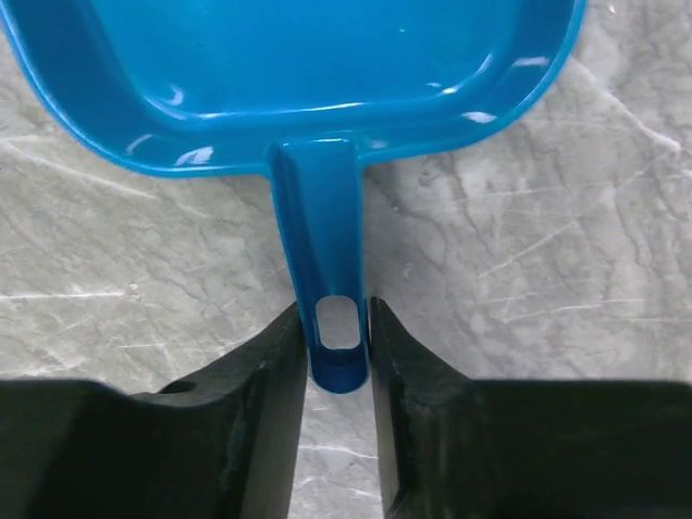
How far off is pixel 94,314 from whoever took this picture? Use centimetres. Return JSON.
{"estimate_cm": 15.2}

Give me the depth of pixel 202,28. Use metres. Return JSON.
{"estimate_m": 0.100}

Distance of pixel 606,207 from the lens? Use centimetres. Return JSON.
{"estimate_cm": 13.1}

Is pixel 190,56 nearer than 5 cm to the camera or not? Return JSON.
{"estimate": false}

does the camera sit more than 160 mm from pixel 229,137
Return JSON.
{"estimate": false}

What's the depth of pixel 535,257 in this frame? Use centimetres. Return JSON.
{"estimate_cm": 14.1}

